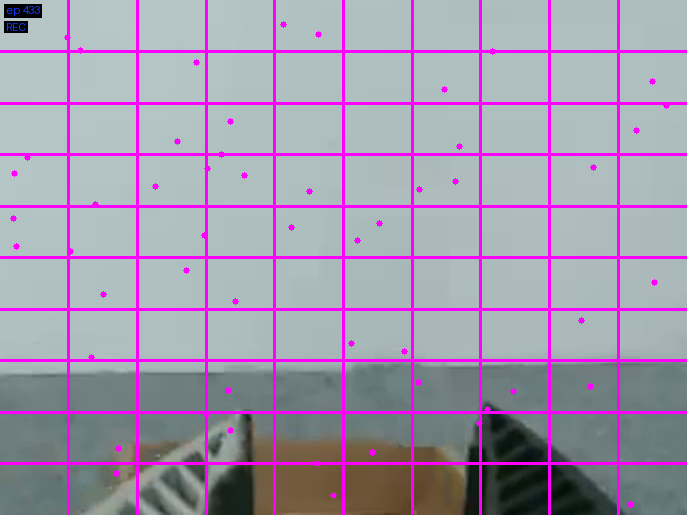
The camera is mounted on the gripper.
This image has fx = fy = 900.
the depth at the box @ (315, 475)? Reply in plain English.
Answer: The z-distance from the camera to the box @ (315, 475) is 39.5 cm.
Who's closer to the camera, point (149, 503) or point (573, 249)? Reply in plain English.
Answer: When point (149, 503) and point (573, 249) are compared by distance to the camera, the closer is point (149, 503).
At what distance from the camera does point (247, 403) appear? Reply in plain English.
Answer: The distance from the camera to point (247, 403) is 47.0 cm.
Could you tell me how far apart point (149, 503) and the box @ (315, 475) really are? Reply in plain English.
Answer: Going straight from point (149, 503) to the box @ (315, 475) covers 30.3 cm.
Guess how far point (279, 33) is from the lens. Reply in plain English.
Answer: Point (279, 33) has a depth from the camera of 47.4 cm.
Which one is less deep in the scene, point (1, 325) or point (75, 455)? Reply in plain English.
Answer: In the comparison between point (1, 325) and point (75, 455), the closer to the camera is point (75, 455).
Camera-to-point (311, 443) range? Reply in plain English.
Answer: From the lens, point (311, 443) is about 39.1 cm away.
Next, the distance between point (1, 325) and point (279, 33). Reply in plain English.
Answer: The distance separating point (1, 325) and point (279, 33) is roughly 21.1 cm.
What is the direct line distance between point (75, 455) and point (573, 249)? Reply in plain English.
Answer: Going straight from point (75, 455) to point (573, 249) covers 37.2 cm.
